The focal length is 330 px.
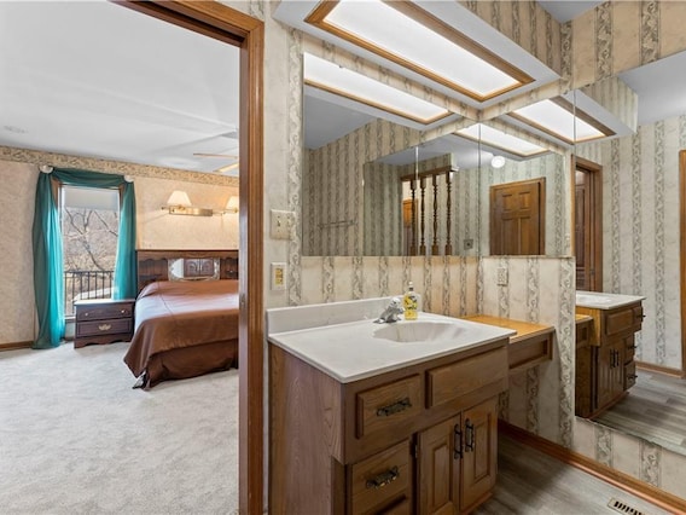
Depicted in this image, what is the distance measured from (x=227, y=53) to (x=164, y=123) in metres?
1.62

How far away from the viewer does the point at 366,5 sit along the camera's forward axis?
1437 millimetres

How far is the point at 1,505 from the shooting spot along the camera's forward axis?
5.32ft

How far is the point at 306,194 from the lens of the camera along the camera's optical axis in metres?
1.54

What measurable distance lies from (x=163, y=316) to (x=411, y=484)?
2788 millimetres

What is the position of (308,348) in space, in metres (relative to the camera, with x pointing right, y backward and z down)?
(-0.12, -1.22, 0.33)

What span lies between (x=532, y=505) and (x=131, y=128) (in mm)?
4594

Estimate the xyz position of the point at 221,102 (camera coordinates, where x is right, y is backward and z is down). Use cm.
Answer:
(-109, -302, -140)

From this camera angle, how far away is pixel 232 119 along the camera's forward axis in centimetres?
342

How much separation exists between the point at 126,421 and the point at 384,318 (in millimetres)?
2129

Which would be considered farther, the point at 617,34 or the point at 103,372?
the point at 103,372

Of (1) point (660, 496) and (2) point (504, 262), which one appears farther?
(2) point (504, 262)

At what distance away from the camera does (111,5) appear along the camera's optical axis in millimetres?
1867

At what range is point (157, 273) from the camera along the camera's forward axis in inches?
202

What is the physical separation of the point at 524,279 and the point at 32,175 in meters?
5.81

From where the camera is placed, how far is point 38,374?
3388mm

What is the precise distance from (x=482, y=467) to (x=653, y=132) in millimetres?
1827

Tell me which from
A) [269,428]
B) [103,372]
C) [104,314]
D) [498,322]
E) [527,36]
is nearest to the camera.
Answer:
[269,428]

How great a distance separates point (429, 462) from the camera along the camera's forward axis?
124 centimetres

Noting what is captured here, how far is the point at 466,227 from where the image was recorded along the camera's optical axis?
225 cm

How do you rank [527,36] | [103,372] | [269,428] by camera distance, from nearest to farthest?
[269,428] < [527,36] < [103,372]

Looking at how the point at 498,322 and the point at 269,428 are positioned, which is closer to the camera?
the point at 269,428

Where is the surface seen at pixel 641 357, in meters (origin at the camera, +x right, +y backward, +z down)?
(1.57, -1.73, 0.53)
